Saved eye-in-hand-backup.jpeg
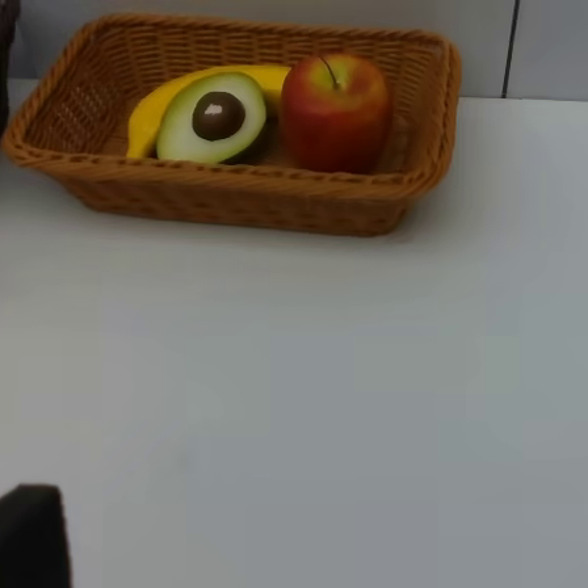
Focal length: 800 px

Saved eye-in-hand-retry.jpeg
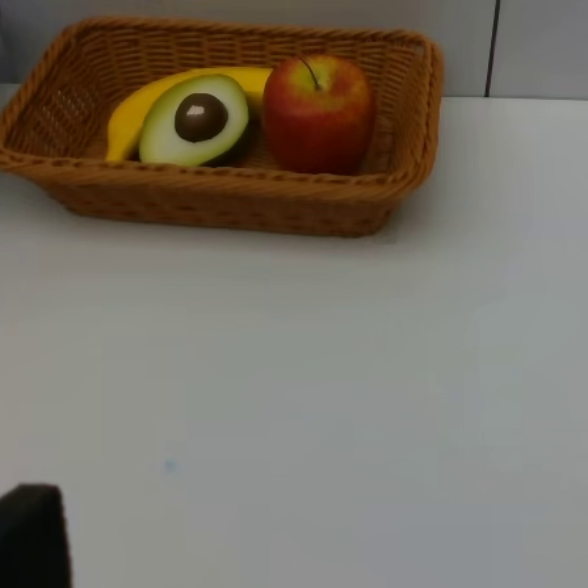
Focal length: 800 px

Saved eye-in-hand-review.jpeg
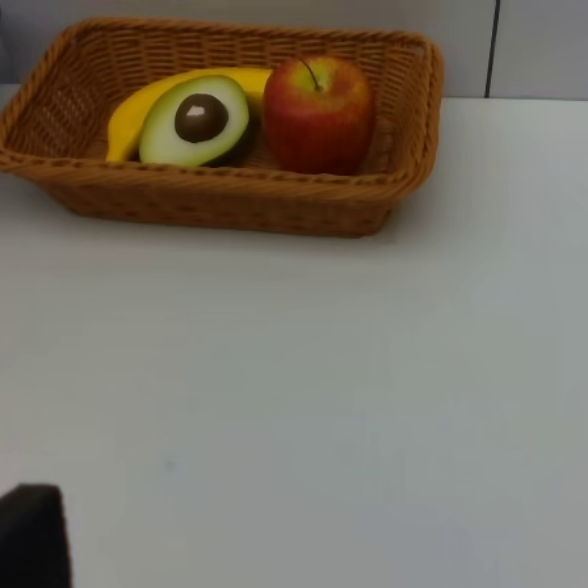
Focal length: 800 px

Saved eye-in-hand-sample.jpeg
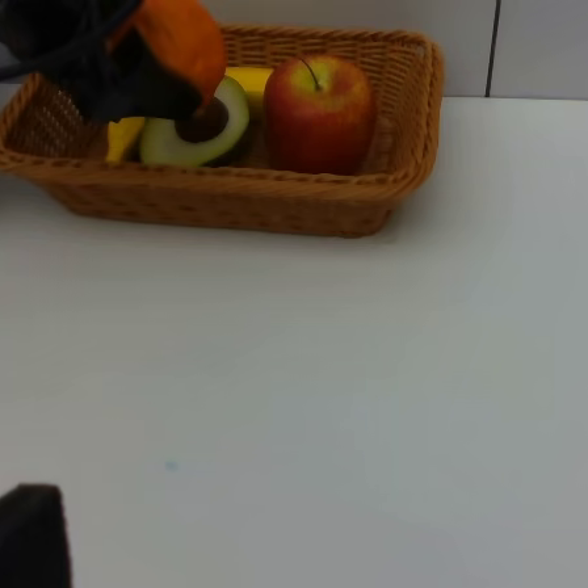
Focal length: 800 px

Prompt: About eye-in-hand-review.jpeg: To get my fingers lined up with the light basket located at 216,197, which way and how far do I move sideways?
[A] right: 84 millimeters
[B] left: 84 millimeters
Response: B

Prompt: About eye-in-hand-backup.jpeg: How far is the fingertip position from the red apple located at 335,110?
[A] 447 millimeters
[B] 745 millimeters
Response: A

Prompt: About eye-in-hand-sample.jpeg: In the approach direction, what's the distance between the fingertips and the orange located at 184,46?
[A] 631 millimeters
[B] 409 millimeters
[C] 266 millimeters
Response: B

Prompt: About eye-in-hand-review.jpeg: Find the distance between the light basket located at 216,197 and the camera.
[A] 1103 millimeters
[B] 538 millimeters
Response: B

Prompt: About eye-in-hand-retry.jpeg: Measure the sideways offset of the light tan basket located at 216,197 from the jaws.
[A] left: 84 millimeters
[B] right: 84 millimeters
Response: A

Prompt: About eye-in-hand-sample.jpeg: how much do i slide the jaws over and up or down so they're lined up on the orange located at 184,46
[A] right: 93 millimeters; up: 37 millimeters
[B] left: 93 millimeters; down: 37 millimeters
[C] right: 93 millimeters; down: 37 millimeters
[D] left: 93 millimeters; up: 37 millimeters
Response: D

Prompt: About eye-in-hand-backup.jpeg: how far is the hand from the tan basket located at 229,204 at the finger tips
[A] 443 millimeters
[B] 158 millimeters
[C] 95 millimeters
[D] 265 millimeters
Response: A

